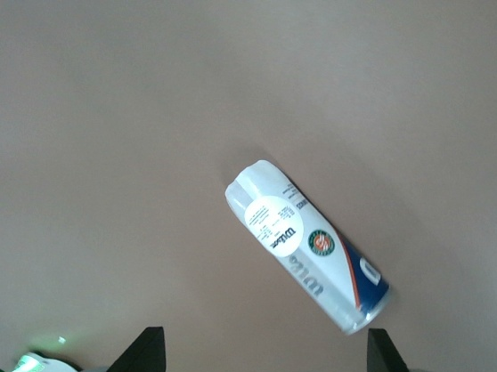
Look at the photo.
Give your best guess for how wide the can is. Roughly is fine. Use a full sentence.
From the image, the width of the can is estimated at 3 in.
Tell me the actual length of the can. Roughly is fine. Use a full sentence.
The length of the can is about 8 in.
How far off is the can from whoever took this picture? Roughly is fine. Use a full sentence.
Seen from the camera, the can lies at a depth of 14 in.
